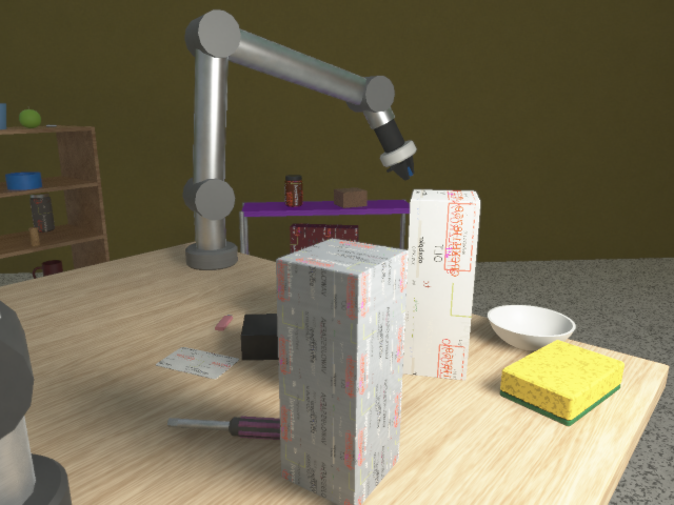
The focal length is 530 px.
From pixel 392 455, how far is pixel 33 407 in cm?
36.6

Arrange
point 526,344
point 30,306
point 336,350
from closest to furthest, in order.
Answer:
1. point 336,350
2. point 526,344
3. point 30,306

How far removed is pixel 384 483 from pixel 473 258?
0.243 metres

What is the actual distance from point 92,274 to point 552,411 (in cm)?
79.3

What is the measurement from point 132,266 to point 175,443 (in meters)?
0.596

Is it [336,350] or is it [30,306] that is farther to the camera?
[30,306]

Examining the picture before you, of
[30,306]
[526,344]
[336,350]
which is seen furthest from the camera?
[30,306]

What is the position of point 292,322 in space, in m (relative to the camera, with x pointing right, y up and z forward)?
(-0.033, -0.052, 0.387)

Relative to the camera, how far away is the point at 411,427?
0.506 meters

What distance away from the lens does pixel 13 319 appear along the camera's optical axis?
0.354 meters

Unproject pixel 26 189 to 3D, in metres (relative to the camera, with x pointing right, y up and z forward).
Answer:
(-1.039, 0.210, 1.697)

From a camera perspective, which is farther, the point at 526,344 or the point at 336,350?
the point at 526,344

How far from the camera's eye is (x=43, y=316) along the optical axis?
75.2cm

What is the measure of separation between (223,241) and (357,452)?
2.209 ft

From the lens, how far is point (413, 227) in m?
0.559

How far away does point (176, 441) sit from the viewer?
0.475 metres

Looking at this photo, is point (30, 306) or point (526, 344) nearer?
point (526, 344)

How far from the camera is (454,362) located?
590mm

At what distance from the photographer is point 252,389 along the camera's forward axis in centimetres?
56.5

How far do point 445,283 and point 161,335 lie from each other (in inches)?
15.05

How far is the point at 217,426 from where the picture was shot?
48.1 cm

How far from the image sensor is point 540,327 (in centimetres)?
71.3

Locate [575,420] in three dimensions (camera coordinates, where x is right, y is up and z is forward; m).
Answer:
(0.227, -0.160, 0.519)
